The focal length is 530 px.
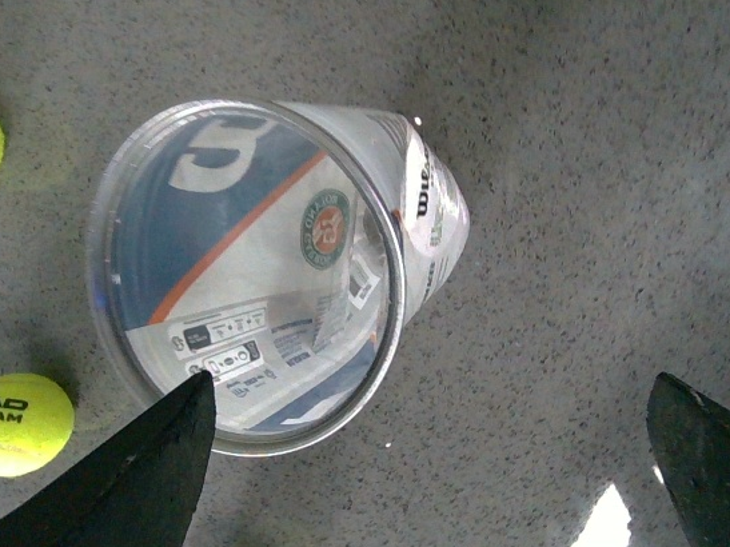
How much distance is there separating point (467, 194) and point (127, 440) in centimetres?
24.9

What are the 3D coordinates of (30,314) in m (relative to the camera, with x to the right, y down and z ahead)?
(-0.236, 0.029, 0.378)

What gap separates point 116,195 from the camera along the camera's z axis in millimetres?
124

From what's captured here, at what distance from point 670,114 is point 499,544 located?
0.27m

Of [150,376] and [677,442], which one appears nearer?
[677,442]

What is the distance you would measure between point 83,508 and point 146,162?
0.08 m

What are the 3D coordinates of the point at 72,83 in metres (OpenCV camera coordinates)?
(-0.189, -0.123, 0.348)

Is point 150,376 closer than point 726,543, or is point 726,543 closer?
point 726,543

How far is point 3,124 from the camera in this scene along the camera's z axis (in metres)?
0.36

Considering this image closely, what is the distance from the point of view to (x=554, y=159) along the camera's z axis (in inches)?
11.27

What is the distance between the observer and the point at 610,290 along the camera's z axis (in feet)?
0.94

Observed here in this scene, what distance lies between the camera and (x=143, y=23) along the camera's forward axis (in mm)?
332

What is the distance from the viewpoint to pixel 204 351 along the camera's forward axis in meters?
0.15

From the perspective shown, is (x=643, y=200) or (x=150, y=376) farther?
(x=643, y=200)

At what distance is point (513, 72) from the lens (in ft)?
0.94

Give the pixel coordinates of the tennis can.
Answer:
[264, 268]

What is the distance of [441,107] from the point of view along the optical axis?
0.973 ft

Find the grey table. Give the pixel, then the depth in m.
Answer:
[591, 115], 0.280 m

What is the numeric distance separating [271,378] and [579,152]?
0.691 feet
